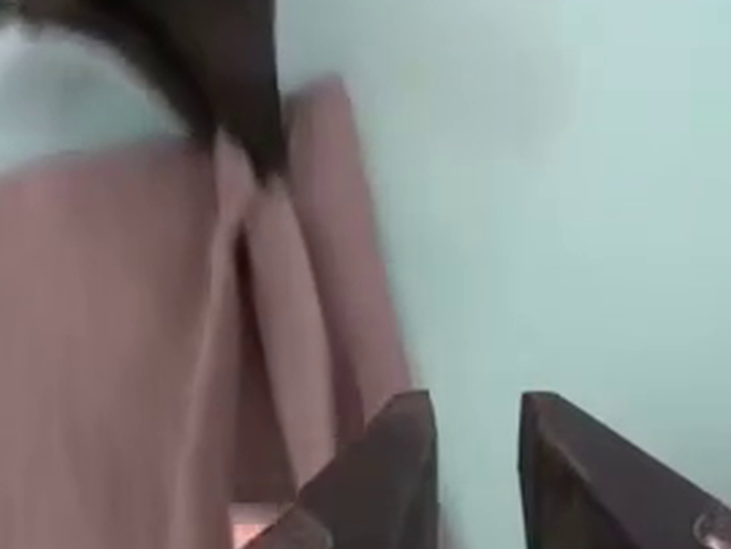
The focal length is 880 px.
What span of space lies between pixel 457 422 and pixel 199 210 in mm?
106

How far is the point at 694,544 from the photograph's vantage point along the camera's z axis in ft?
0.216

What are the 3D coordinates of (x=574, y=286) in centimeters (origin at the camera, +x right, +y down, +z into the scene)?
(5.8, 0.3, 24.4)

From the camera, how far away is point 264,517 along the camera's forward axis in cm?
21.8

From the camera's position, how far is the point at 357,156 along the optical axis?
0.278 metres

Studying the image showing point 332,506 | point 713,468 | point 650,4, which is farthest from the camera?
point 650,4

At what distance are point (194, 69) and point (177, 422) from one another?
100 mm

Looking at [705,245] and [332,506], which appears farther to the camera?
[705,245]

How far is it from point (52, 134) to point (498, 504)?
0.191 metres

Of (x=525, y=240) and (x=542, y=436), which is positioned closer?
(x=542, y=436)

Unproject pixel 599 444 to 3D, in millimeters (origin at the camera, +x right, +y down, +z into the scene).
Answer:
(23, 17, 87)

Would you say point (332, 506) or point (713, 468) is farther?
point (713, 468)

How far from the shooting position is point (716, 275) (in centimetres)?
24.2

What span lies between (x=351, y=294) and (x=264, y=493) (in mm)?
61

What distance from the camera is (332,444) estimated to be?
22.6cm

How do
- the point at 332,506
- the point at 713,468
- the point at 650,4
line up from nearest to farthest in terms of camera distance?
the point at 332,506 < the point at 713,468 < the point at 650,4

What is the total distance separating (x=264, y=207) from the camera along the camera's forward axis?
268 mm

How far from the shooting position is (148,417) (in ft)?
0.773

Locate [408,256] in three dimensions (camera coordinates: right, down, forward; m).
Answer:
(0.013, -0.005, 0.256)

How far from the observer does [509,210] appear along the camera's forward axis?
262 mm

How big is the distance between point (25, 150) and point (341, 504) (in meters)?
0.254

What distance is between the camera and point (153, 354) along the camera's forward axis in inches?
9.69

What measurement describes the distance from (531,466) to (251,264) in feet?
0.575
